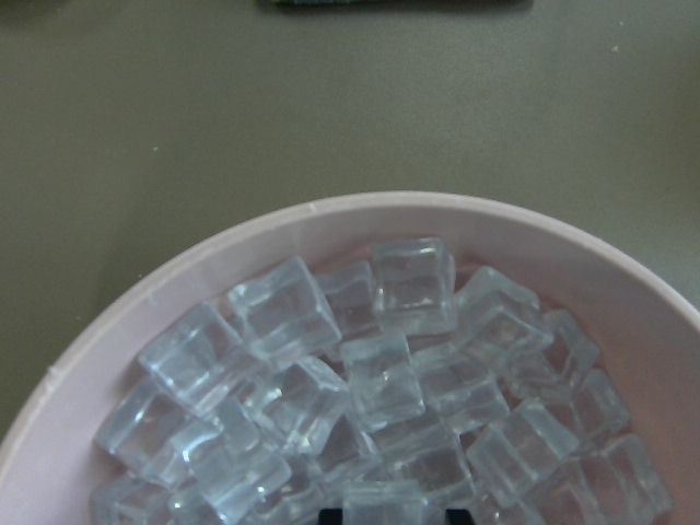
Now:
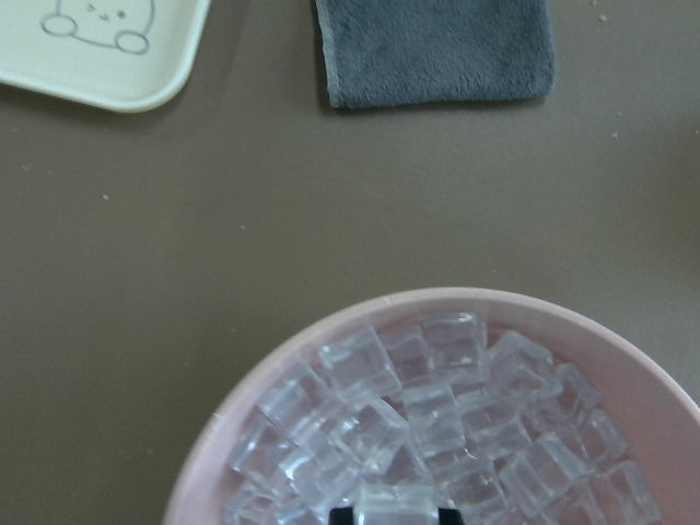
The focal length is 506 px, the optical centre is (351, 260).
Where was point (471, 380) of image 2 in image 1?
[434, 329]
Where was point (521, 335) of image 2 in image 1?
[499, 273]
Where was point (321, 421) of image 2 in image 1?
[231, 384]
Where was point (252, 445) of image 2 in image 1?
[138, 418]
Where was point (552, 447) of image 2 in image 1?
[536, 418]
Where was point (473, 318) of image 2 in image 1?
[437, 248]
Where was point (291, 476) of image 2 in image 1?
[187, 457]
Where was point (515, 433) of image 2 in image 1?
[489, 399]
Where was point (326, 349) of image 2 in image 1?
[240, 290]
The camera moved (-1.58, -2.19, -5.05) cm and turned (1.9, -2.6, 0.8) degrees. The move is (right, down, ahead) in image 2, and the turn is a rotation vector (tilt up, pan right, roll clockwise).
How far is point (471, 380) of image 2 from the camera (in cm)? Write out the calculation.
Same point in image 1: (434, 329)
Lens distortion: small
Corrected for the turn = (434, 329) rotated by (-1.9, 2.6, -0.8) degrees = (459, 346)
Disparity in y = 346 − 380 = -34 px
Pixels from centre = 346 − 260 = 86 px
Depth = (focal length × move down − pixels from centre × move ahead) ÷ disparity = (506 × (-2.19) − 86 × (-5.05)) ÷ (-34) = (-1108.14 − (-434.3)) ÷ (-34) = -673.84 ÷ (-34) = 19.8 cm
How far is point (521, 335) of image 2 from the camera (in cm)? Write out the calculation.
Same point in image 1: (499, 273)
Lens distortion: small
Corrected for the turn = (499, 273) rotated by (-1.9, 2.6, -0.8) degrees = (525, 288)
Disparity in y = 288 − 335 = -47 px
Pixels from centre = 288 − 260 = 28 px
Depth = (focal length × move down − pixels from centre × move ahead) ÷ disparity = (506 × (-2.19) − 28 × (-5.05)) ÷ (-47) = (-1108.14 − (-141.4)) ÷ (-47) = -966.74 ÷ (-47) = 20.6 cm
